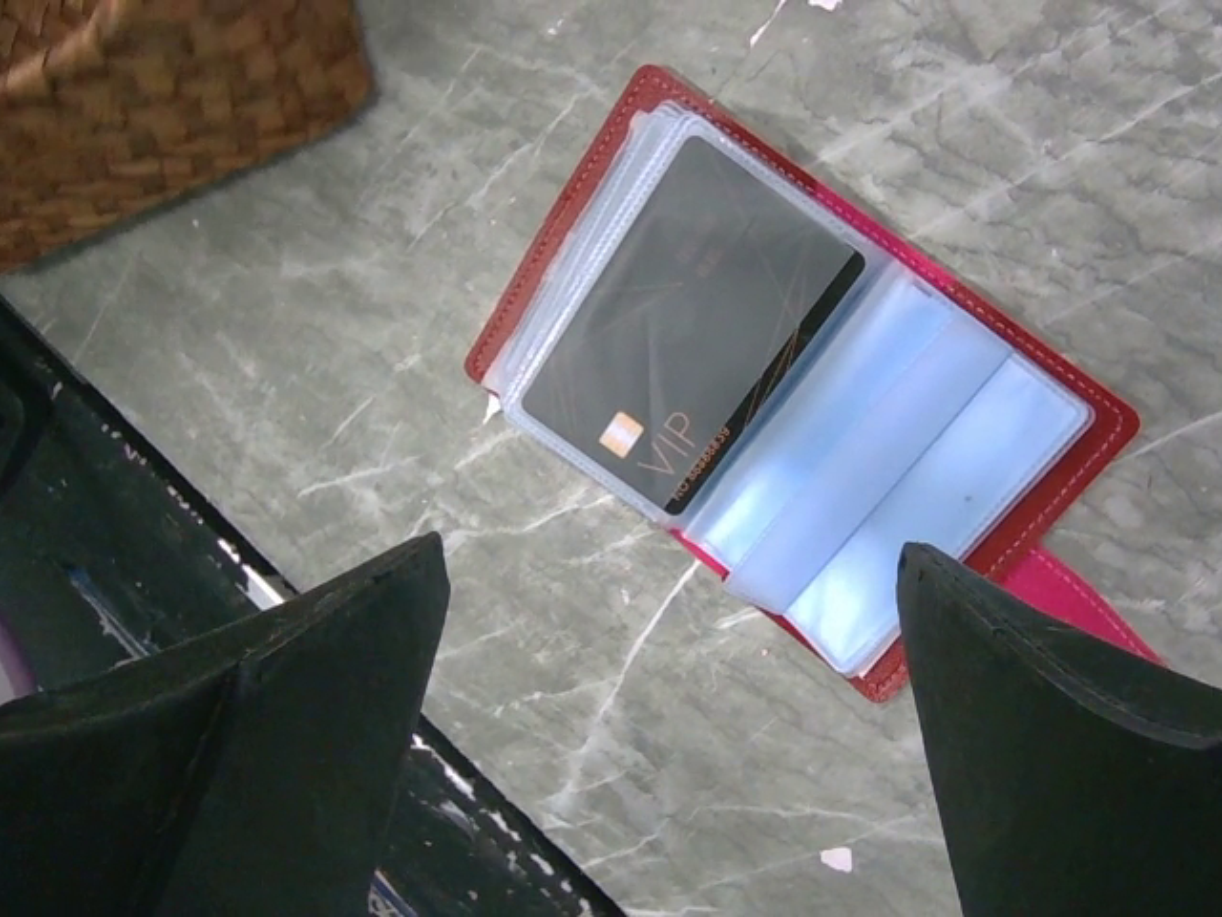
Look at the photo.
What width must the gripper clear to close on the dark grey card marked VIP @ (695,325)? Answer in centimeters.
Something like 5.3 centimeters.
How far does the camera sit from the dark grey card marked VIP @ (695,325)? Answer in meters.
The depth is 0.213 meters.
